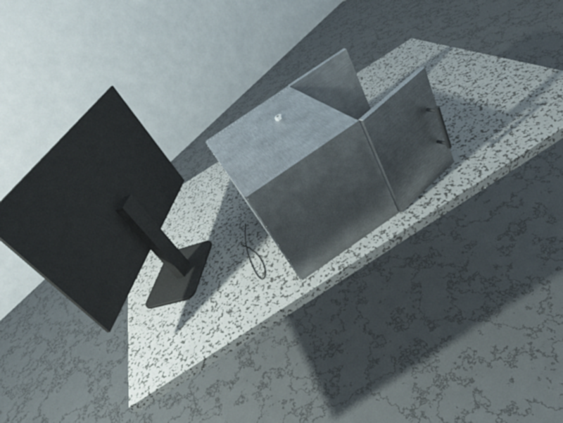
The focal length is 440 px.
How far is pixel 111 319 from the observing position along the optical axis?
100.2 cm

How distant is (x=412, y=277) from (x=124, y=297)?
1.052m

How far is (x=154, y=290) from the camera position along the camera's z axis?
1.260 metres

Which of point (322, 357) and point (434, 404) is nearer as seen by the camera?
point (434, 404)

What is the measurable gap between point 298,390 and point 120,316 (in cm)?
124.5

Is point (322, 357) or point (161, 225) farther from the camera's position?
point (322, 357)

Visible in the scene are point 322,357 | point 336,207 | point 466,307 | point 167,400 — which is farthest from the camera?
point 167,400

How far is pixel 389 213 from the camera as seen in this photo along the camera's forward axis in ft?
3.373

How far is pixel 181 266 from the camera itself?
1.237 m

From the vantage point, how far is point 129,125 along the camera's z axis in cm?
124.2

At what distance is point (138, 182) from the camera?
1.214 meters

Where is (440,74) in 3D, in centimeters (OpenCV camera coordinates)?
(51.4, -44.3, 143.0)

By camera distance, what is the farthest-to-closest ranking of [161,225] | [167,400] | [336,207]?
[167,400]
[161,225]
[336,207]

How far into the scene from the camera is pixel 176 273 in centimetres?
123.0

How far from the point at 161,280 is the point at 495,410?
0.988 m

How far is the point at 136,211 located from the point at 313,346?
857mm

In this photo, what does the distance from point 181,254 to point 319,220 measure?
18.78 inches

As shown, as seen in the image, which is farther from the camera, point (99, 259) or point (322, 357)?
point (322, 357)

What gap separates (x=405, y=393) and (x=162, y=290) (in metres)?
0.790

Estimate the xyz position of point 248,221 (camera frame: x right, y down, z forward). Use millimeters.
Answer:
(-100, 30, 1315)

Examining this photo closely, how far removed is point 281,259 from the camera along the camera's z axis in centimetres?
111.3

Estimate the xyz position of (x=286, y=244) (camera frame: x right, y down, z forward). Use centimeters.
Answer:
(1.1, 7.1, 96.2)

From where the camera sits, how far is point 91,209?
1.038m
